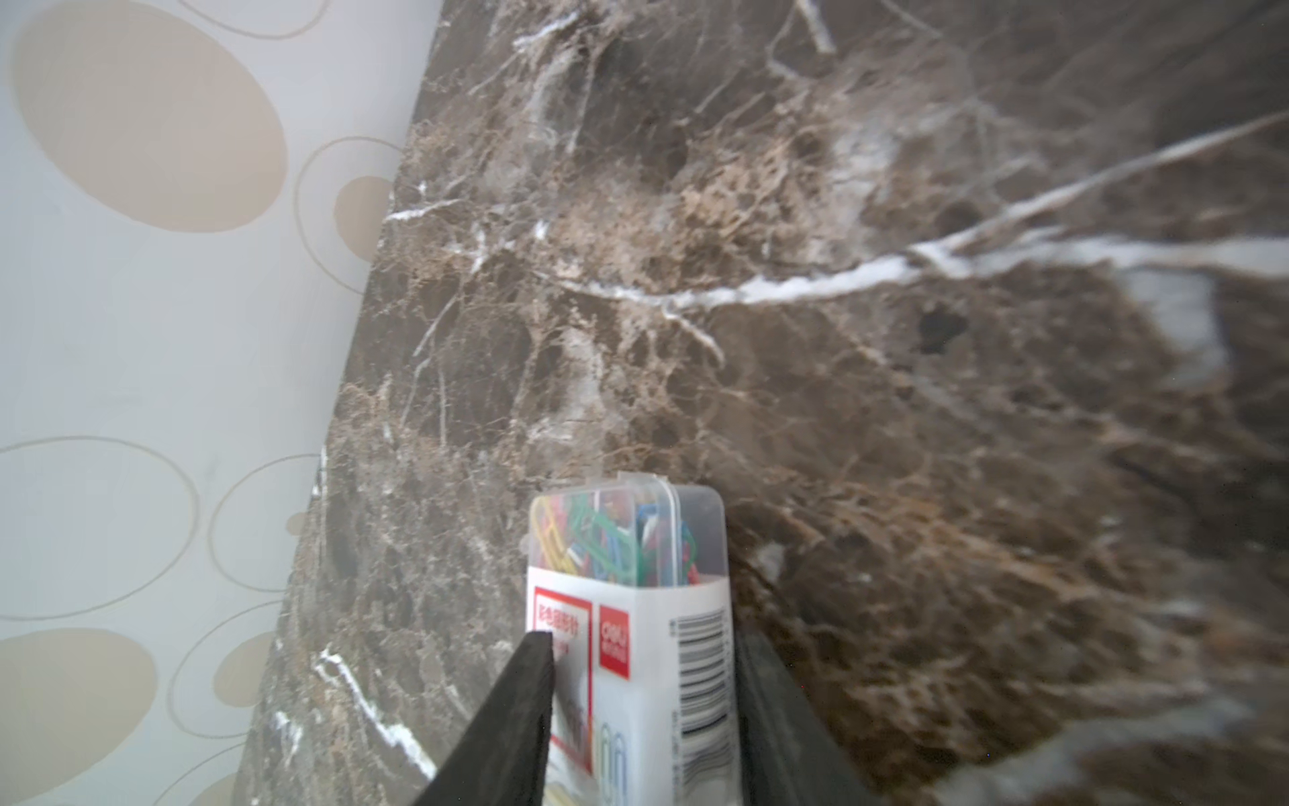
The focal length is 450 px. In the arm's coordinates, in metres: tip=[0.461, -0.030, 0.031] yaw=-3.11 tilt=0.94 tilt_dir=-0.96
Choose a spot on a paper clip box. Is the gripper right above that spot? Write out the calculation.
Paper clip box: at (629, 559)
Where the gripper would land: (639, 657)
Error right in the picture ≈ 0.008 m (measured in the arm's xy plane; from this camera angle, the point appears left of the landing spot)
Error up in the picture ≈ 0.020 m
Picture right, in the arm's axes = (cos(yaw), sin(yaw)) = (cos(-3.11), sin(-3.11)) = (-1.000, -0.032)
Picture up, in the arm's axes = (-sin(yaw), cos(yaw)) = (0.032, -1.000)
Move = error right × picture right + error up × picture up = 0.008 × (-1.000, -0.032) + 0.020 × (0.032, -1.000) = (-0.007, -0.020) m
Goal = tip + move = (0.461, -0.030) + (-0.007, -0.020) = (0.454, -0.050) m
Length of the move = √((-0.007)² + (-0.020)²) = 0.021 m
Lined up (within 0.02 m)? 0.021 ≥ 0.02, so no
